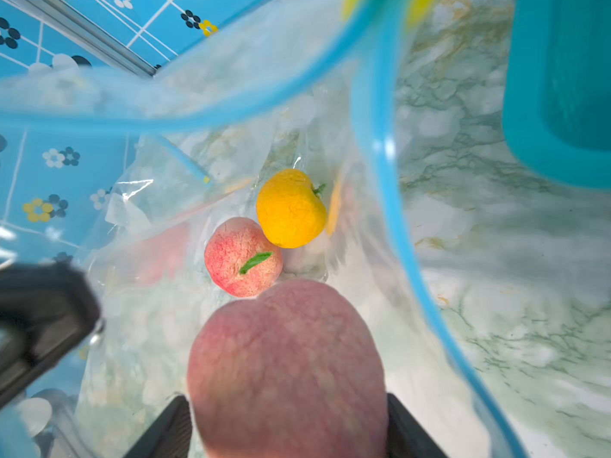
**Question:** State whether the pink round peach at [242, 260] appears to the right or left of the fingertips in the image. Format: JSON
**Answer:** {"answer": "left"}

**Question:** To widen the gripper's gap from the yellow fruit at [291, 210], is a move to the left or to the right needed? Format: JSON
**Answer:** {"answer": "left"}

